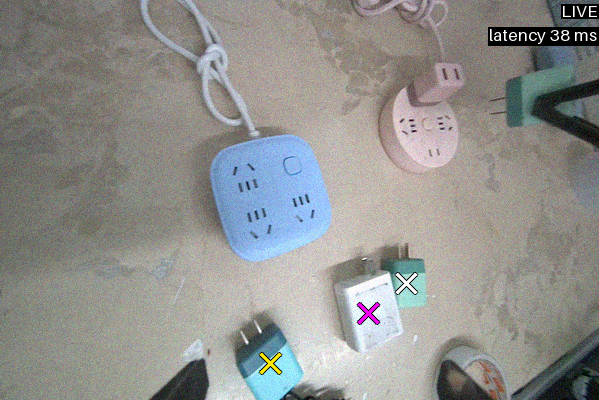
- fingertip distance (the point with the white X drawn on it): 199 millimetres
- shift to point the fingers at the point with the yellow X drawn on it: 41 millimetres to the left, 121 millimetres down
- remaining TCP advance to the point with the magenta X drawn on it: 110 millimetres
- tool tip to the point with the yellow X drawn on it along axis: 71 millimetres
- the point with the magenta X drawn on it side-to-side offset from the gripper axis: 45 millimetres to the right
